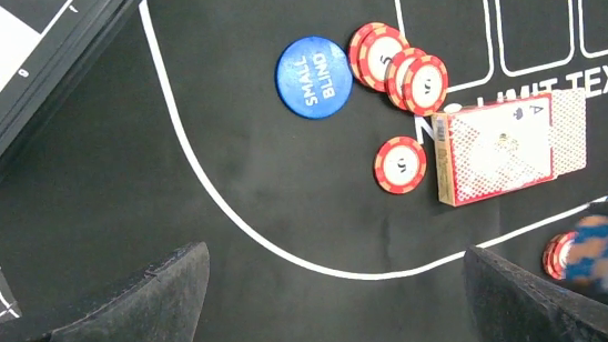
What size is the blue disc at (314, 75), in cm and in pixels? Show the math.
Physical size ≈ 4.9 cm
Opposite edges: (314, 37), (314, 118)
Apparent size = 118 - 37 = 81 px
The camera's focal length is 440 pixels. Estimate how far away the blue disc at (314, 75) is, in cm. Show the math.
Depth = focal length × physical size / apparent size = 440 × 4.9 / 81 = 26.6 cm
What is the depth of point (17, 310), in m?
0.240
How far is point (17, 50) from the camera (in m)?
0.186
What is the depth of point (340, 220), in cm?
29.9
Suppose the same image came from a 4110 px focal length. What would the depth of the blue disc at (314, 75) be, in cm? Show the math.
Depth = focal length × physical size / apparent size = 4110 × 4.9 / 81 = 248.6 cm
